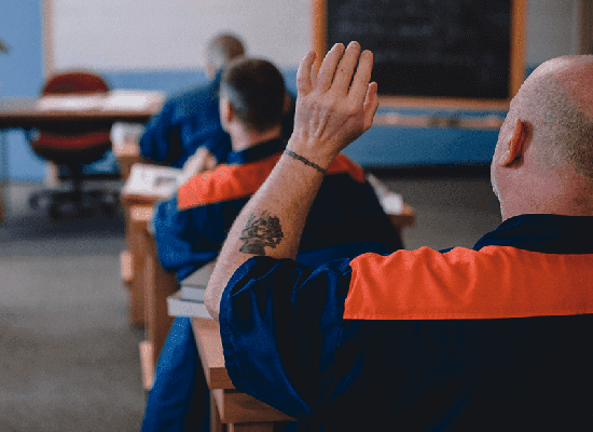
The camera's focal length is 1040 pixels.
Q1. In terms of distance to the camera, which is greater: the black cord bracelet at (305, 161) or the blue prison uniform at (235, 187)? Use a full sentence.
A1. Of the black cord bracelet at (305, 161) and the blue prison uniform at (235, 187), the camera is farther from the blue prison uniform.

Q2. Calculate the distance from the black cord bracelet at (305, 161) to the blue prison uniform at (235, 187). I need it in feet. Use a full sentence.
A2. Measured in 3D, the distance from the black cord bracelet at (305, 161) to the blue prison uniform at (235, 187) is 2.2 ft.

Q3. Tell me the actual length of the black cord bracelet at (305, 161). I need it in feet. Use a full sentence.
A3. The actual length of the black cord bracelet at (305, 161) is close to 0.2 ft.

